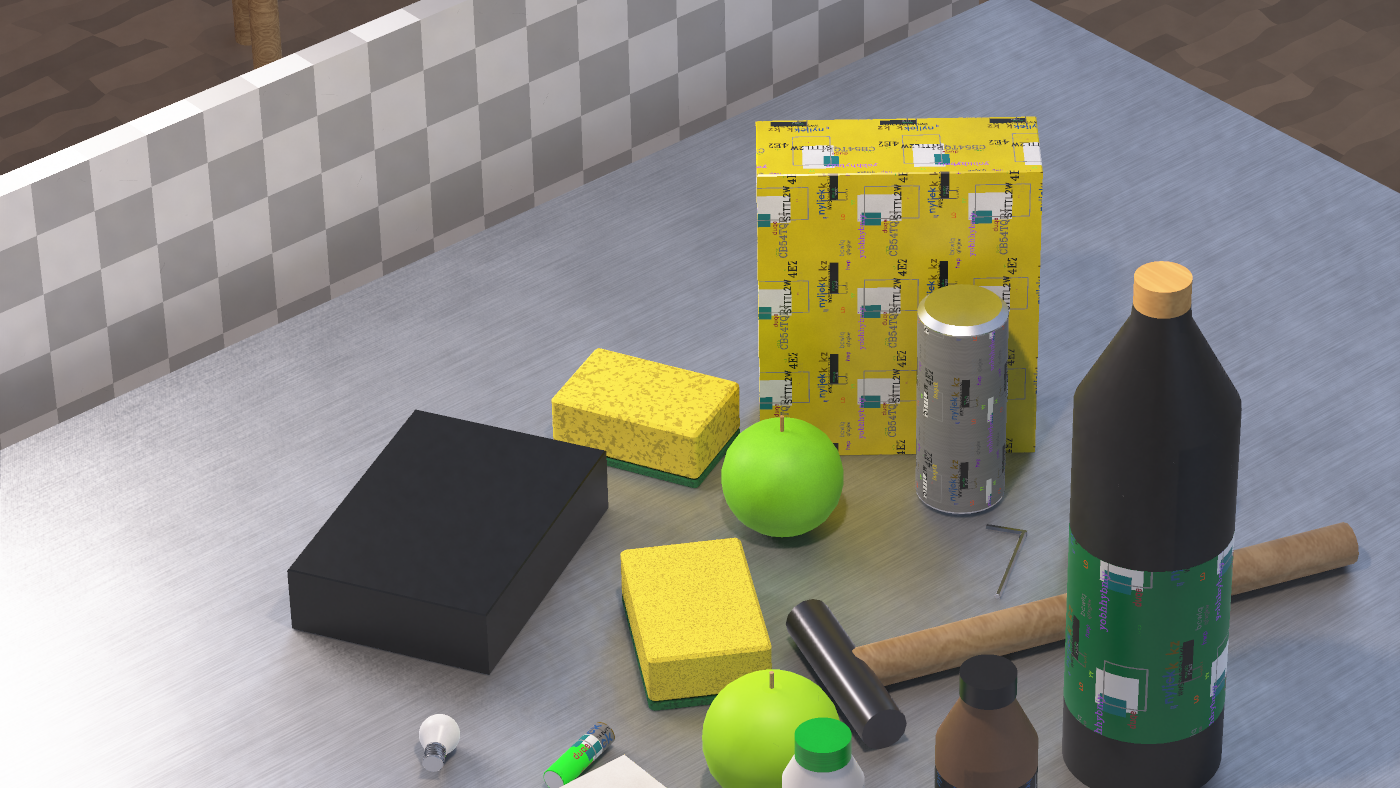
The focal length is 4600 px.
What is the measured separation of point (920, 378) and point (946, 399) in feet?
0.070

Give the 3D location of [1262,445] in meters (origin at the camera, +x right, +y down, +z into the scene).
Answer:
(0.340, 0.031, 2.781)

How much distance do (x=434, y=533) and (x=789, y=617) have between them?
21.2 centimetres

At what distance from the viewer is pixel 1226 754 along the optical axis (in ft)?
8.320

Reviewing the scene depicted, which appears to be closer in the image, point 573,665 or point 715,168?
point 573,665

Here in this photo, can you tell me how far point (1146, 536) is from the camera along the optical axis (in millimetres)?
2404

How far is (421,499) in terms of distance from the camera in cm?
267.6

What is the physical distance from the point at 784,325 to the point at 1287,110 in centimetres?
198.6

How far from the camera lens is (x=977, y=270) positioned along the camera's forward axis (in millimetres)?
2705

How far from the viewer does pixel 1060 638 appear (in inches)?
102.92

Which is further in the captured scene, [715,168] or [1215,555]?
[715,168]

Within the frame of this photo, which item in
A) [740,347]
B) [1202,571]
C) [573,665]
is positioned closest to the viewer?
[1202,571]

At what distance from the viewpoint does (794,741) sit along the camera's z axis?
2.404 m

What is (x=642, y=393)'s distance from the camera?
276.9cm

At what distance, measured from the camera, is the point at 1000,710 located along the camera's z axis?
236.3 centimetres

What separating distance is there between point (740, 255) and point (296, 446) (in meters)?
0.343

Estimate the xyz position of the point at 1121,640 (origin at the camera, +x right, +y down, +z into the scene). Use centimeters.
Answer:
(22.4, 13.1, 244.6)
